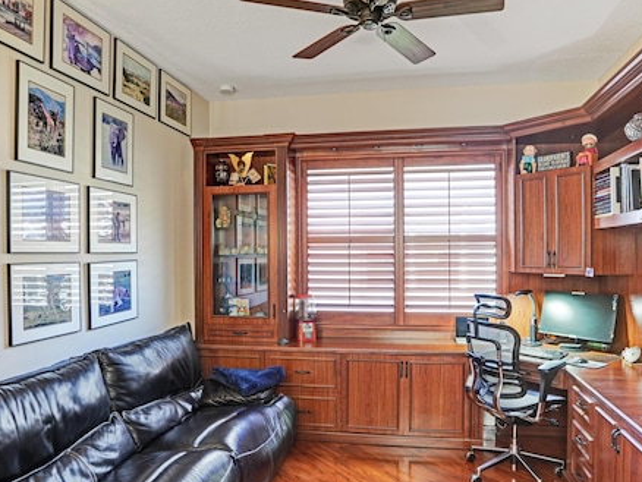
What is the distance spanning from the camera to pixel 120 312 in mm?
3175

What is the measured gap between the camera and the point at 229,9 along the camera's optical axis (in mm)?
2829

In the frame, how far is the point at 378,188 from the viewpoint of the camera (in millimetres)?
4021

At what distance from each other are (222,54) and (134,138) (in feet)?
2.94

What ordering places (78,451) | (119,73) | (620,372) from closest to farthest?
(78,451) < (620,372) < (119,73)

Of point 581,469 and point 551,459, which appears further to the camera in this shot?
point 551,459

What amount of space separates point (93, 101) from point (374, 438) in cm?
316

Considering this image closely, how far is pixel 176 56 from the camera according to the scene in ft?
11.5

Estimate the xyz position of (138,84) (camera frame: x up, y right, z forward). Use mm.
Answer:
(1142, -1328, 3452)

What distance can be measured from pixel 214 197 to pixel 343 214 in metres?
1.18

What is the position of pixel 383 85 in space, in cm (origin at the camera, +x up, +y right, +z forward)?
(135, 55, 399)

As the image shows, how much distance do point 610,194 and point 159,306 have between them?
3.43 meters

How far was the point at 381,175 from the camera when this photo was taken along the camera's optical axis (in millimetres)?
4018

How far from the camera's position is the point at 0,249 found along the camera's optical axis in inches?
90.3

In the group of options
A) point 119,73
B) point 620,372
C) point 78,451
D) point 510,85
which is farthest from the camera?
point 510,85

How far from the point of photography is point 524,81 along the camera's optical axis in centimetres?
380

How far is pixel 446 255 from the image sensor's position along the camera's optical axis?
3888 mm

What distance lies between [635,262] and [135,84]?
3.79 meters

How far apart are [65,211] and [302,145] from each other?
2002 millimetres

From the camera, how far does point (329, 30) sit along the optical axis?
3.03m

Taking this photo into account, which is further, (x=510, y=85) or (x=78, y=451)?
(x=510, y=85)

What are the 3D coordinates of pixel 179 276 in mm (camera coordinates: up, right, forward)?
(-320, -1244, 4056)
